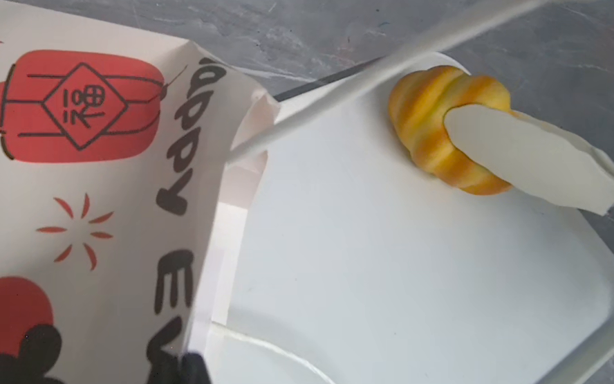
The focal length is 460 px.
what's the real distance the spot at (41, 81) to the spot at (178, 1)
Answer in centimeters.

approx. 19.0 centimeters

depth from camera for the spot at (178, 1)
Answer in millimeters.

approx. 344 millimeters

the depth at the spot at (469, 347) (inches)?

approx. 13.1 inches

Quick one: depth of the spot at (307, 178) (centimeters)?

approx. 32.8 centimeters

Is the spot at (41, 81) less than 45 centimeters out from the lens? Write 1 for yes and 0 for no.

1

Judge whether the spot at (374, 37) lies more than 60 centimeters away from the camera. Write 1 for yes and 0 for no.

0

